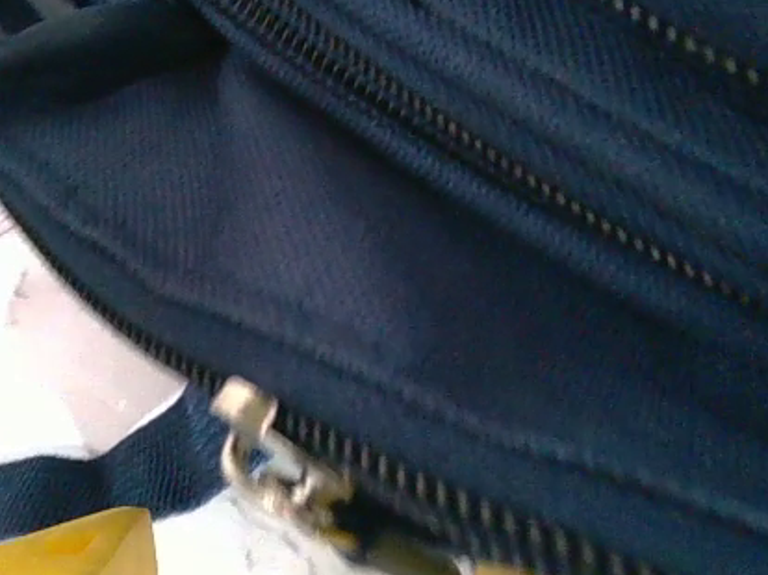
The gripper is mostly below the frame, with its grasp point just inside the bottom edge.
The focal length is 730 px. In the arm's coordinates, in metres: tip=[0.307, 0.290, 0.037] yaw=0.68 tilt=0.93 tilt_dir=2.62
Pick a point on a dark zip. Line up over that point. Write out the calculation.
Dark zip: at (486, 531)
Where the gripper would land: (385, 557)
Offset right in the image ~ 0.028 m
Offset up in the image ~ 0.000 m
Image right, in the arm's axes = (cos(yaw), sin(yaw)) = (cos(0.68), sin(0.68)) = (0.778, 0.629)
Image up, in the arm's axes = (-sin(yaw), cos(yaw)) = (-0.629, 0.778)
Move = offset right * image right + offset up * image up = 0.028 * (0.778, 0.629) + 0.000 * (-0.629, 0.778) = (0.022, 0.018) m
Goal = tip + move = (0.307, 0.290) + (0.022, 0.018) = (0.329, 0.308) m
Distance to move = sqrt(0.022**2 + 0.018**2) = 0.028 m
Lined up before moving (within 0.02 m)? 0.028 >= 0.02, so no
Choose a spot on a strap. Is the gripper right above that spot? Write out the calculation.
Strap: at (166, 472)
Where the gripper would land: (385, 557)
Offset right in the image ~ -0.041 m
Offset up in the image ~ 0.015 m
Image right, in the arm's axes = (cos(yaw), sin(yaw)) = (cos(0.68), sin(0.68)) = (0.778, 0.629)
Image up, in the arm's axes = (-sin(yaw), cos(yaw)) = (-0.629, 0.778)
Move = offset right * image right + offset up * image up = -0.041 * (0.778, 0.629) + 0.015 * (-0.629, 0.778) = (-0.041, -0.014) m
Goal = tip + move = (0.307, 0.290) + (-0.041, -0.014) = (0.266, 0.276) m
Distance to move = sqrt((-0.041)**2 + (-0.014)**2) = 0.043 m
Lined up (within 0.02 m)? 0.043 >= 0.02, so no
